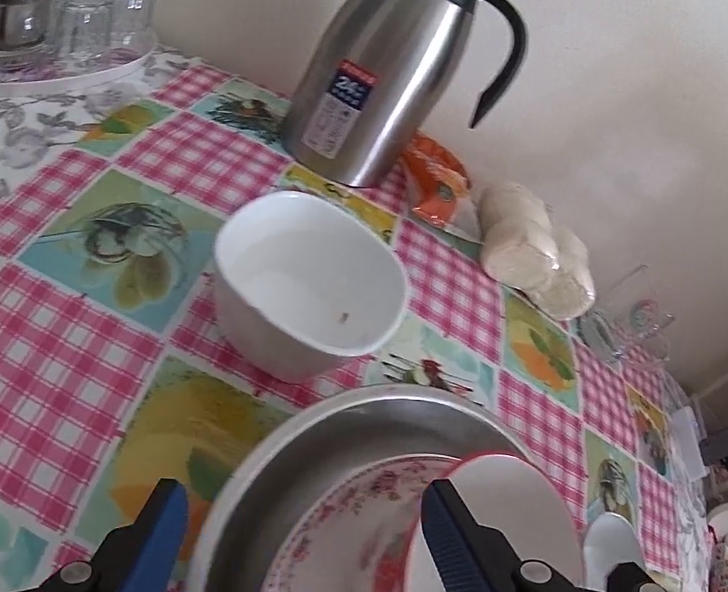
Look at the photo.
Operator: How far from the camera would you say the surface at (x=81, y=412) is?
Robot: About 18.3 centimeters.
Operator: Camera-to-surface at (x=277, y=86) range?
Robot: 51.6 centimeters from the camera.
Operator: the depth at the surface at (x=230, y=558)?
Robot: Roughly 12.9 centimeters.
Operator: How far away does the surface at (x=578, y=545) sit from the point where this was shot?
Robot: 16.5 centimeters, roughly.
Operator: From the camera, how far is the surface at (x=581, y=425)?
Robot: 39.2 centimeters from the camera.
Operator: Not the pixel distance, the real one: how far is the surface at (x=317, y=516) from the surface at (x=230, y=558)?
Robot: About 4.1 centimeters, straight-line.
Operator: Please report the distance between the lens and the surface at (x=147, y=556).
Robot: The depth is 6.8 centimeters.
Operator: Could you check if the surface at (x=317, y=516) is closer to the camera than 9.6 centimeters? (Y/N)
Robot: N.
